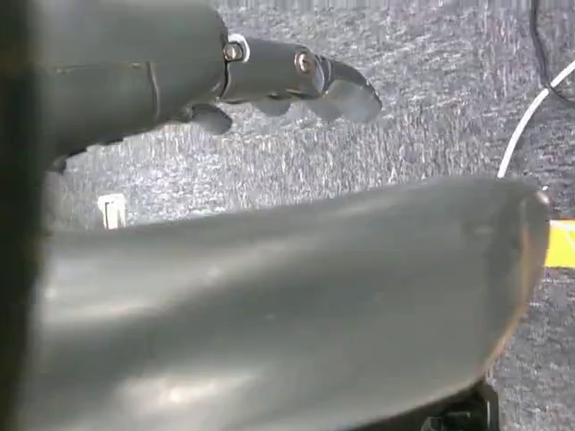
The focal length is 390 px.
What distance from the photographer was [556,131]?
425mm

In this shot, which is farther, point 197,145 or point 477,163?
point 197,145

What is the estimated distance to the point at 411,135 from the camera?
0.507 m

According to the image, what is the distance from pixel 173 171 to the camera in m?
0.747

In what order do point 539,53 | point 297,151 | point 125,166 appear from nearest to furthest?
point 539,53 < point 297,151 < point 125,166

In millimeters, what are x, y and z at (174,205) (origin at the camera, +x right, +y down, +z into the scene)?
(-223, -20, 748)

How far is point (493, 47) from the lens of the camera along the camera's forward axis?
453mm

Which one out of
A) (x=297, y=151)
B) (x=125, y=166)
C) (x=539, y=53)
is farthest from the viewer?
(x=125, y=166)

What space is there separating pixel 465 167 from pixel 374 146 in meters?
0.121

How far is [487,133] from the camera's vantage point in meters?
0.460

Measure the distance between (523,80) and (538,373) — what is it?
0.328 meters

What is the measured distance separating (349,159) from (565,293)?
11.73 inches

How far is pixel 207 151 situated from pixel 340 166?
26.5cm

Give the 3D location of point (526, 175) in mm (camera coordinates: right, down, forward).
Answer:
(267, -45, 441)

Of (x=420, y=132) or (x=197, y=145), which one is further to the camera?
(x=197, y=145)

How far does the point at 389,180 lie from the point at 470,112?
12.6 cm

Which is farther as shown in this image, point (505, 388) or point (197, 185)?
point (197, 185)

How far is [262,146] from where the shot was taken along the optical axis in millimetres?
636

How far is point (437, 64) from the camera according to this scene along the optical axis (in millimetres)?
485

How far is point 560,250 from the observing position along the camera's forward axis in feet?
1.385

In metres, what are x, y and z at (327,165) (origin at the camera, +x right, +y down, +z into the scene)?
(0.058, -0.074, 0.576)

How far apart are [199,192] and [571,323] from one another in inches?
22.60

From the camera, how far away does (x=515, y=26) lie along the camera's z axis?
44.1 cm
